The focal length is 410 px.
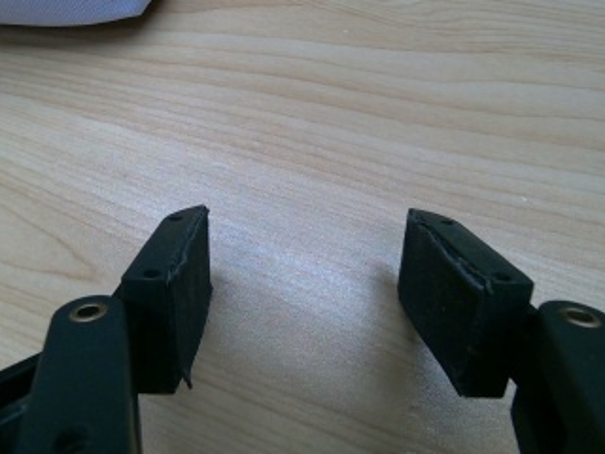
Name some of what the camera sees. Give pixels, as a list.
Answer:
- case (14, 8)

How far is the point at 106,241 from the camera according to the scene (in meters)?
0.111

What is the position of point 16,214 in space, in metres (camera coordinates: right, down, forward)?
(-0.084, -0.004, 0.113)

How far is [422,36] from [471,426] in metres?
0.138

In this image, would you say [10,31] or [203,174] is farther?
[10,31]

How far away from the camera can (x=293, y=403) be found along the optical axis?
9.5 centimetres

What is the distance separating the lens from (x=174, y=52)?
15.1 centimetres

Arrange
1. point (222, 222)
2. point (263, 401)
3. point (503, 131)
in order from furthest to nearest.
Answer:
1. point (503, 131)
2. point (222, 222)
3. point (263, 401)

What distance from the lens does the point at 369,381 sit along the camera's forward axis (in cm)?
9.9

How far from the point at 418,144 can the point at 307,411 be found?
8.8 cm

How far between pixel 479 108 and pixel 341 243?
74 mm

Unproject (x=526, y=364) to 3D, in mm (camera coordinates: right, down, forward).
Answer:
(36, 22, 69)

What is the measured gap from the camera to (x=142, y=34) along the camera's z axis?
0.155 meters

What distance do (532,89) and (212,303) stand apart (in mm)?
134

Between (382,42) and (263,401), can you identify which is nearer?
(263,401)

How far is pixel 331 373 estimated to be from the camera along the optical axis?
99 mm

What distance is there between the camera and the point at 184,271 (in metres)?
0.072

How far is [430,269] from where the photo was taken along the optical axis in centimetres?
8.3
